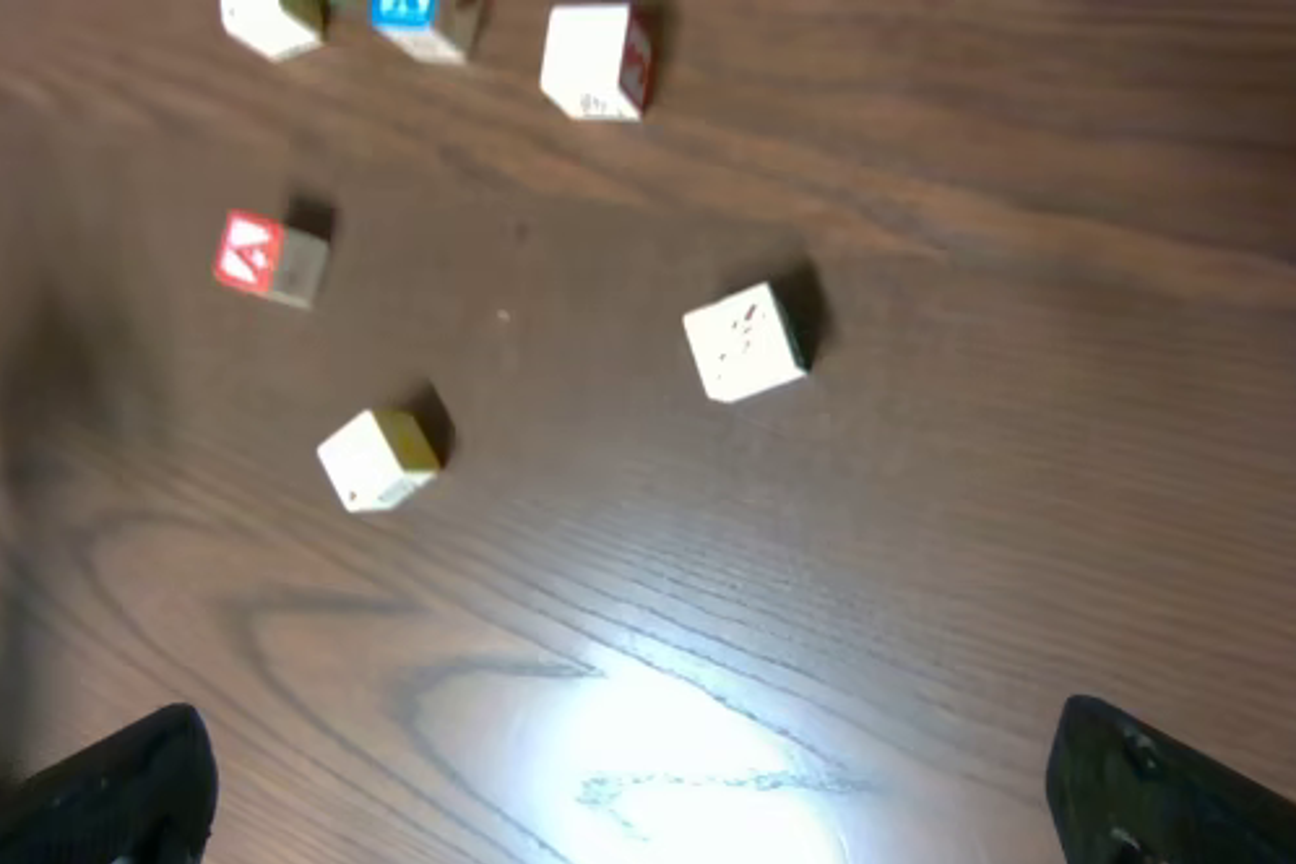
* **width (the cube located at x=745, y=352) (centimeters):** 3.2
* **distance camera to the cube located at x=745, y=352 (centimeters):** 27.7
